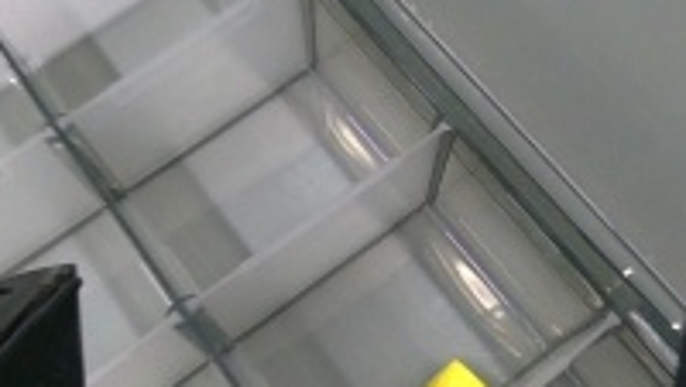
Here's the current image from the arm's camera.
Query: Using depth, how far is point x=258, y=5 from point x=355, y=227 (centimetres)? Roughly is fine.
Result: Approximately 5 cm.
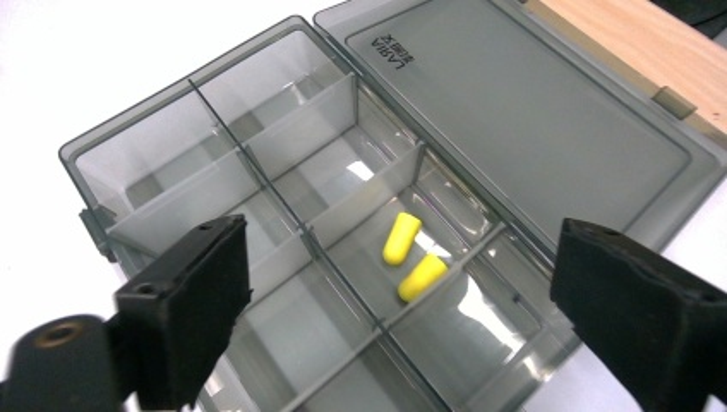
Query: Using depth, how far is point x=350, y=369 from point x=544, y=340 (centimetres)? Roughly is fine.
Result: Approximately 9 cm.
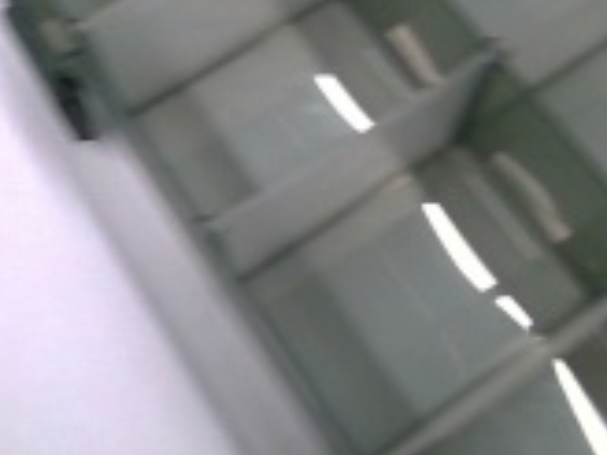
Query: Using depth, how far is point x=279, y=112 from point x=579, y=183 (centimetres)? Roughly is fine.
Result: Approximately 7 cm.
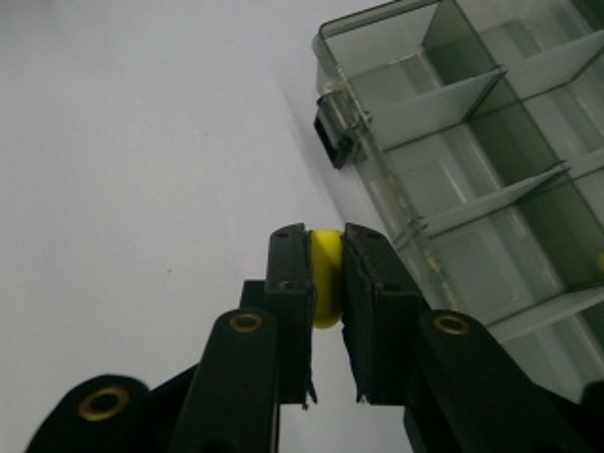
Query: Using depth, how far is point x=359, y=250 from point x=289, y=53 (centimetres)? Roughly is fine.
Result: Approximately 18 cm.
